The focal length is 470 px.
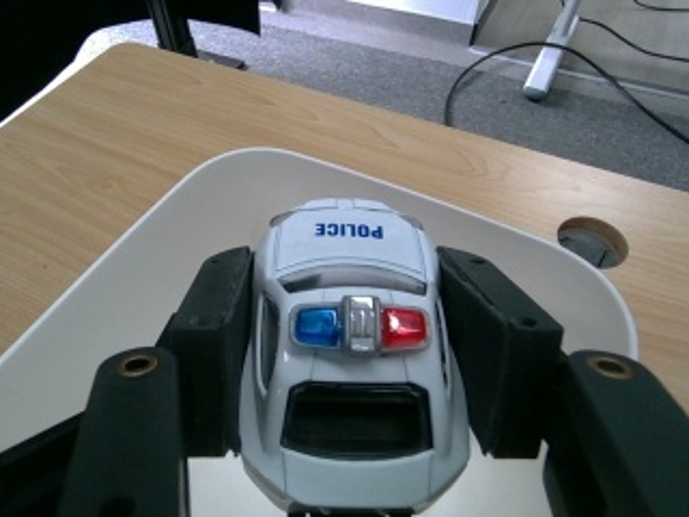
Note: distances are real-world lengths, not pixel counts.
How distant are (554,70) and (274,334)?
172.0 centimetres

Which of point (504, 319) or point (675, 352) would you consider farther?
point (675, 352)

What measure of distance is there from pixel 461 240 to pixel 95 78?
0.479 m

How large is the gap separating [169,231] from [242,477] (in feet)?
0.490

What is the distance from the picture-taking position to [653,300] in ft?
1.123

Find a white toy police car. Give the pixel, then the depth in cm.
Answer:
(347, 347), 7.8 cm

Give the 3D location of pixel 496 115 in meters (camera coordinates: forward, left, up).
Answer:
(1.472, -0.459, 0.438)

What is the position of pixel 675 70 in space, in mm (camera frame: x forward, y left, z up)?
(1603, -1059, 608)

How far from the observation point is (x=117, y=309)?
187mm

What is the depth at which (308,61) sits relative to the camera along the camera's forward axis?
1639mm

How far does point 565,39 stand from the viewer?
1.636 metres

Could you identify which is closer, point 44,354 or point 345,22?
point 44,354

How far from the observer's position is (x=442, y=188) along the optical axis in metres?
0.403

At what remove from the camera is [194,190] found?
0.664 feet

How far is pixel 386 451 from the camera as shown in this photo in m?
0.078

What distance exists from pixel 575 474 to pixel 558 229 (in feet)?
1.133

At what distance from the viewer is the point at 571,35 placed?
1.700 metres

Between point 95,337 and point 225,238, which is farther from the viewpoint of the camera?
point 225,238
